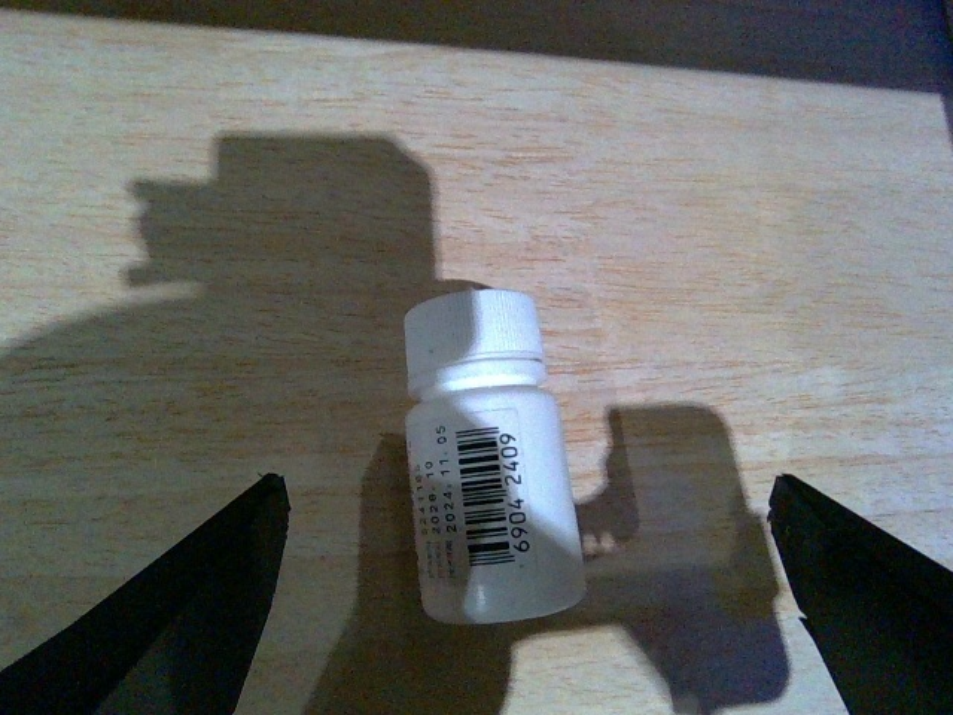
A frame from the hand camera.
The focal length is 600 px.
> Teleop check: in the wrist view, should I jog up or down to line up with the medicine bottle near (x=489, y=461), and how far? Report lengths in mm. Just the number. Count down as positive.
-8
